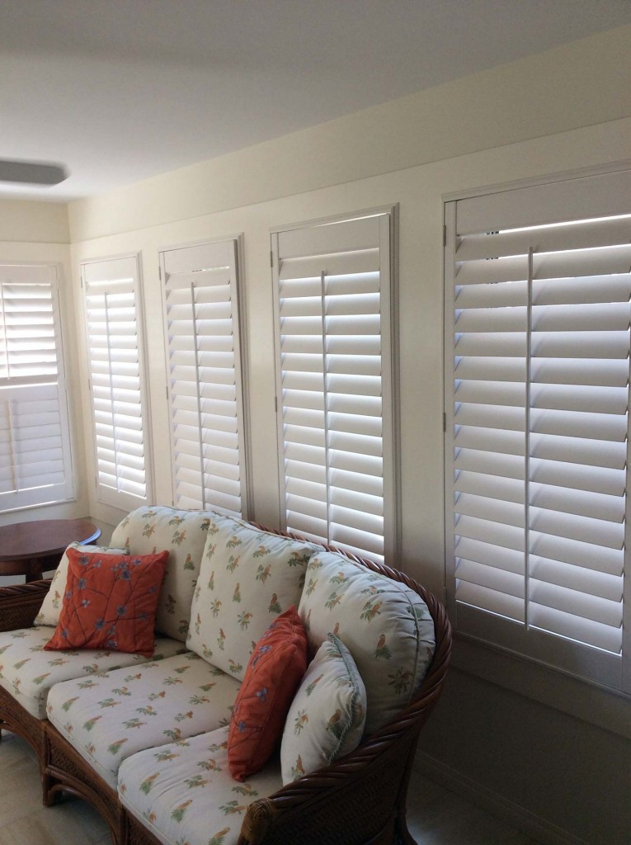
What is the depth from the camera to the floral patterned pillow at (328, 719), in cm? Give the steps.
Opposite edges: (343, 644), (283, 785)
Real size across the view ≈ 37.7 cm
Size in the image = √((343 - 283)² + (785 - 644)²) = 153 px
Focal length ≈ 720 px
Depth = focal length × real size / size in the image = 720 × 37.7 / 153 = 177.4 cm
